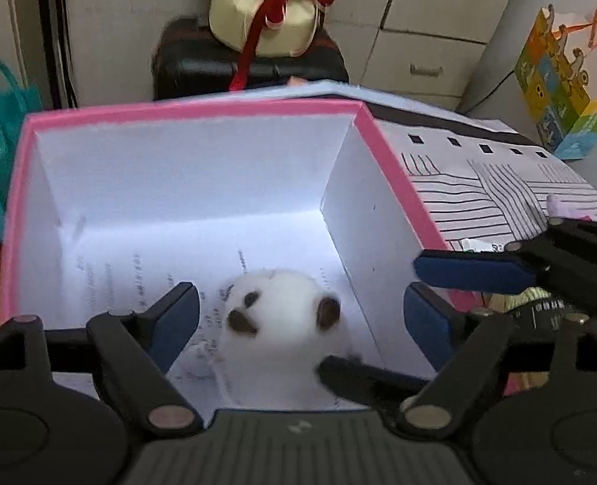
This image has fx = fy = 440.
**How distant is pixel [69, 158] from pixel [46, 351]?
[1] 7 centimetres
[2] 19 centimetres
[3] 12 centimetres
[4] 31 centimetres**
2

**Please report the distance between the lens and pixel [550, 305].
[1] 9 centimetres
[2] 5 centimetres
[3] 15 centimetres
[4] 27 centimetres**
4

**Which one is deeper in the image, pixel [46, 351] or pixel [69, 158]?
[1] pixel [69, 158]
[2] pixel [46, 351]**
1

